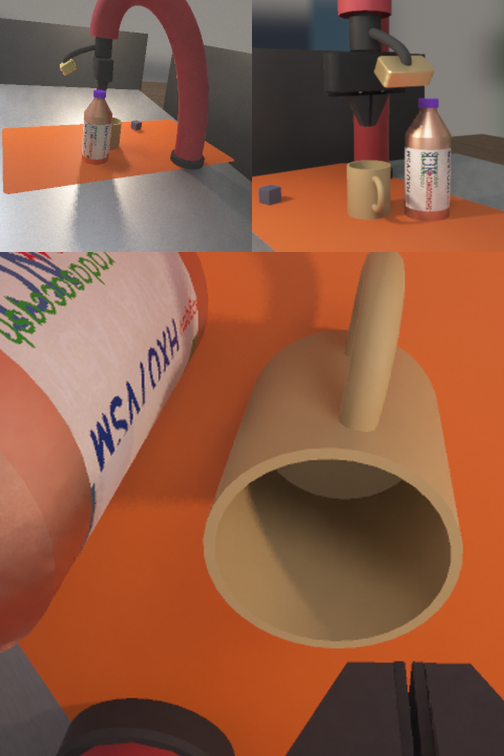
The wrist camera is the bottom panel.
Which sits closer to the camera, the spot at (458,389) or the spot at (10,695), in this frame? -> the spot at (458,389)
how far away is the mug @ (332,515) from the camera in this shot -> 23.3 cm
Looking at this photo, what's the depth of the spot at (190,421)? -> 23.8 cm
Let me know the depth of the spot at (275,710). -> 32.7 cm
